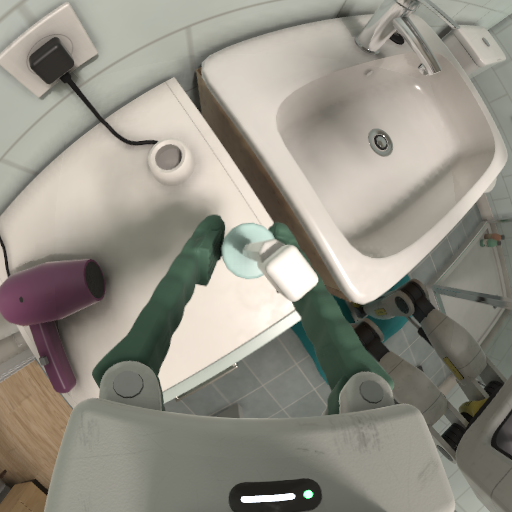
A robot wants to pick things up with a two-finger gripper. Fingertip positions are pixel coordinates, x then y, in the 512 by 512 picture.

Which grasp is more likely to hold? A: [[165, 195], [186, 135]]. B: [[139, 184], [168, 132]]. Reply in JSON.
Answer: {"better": "A", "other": "slips"}

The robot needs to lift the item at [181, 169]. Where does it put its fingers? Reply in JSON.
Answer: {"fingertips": [[148, 180], [198, 149]]}

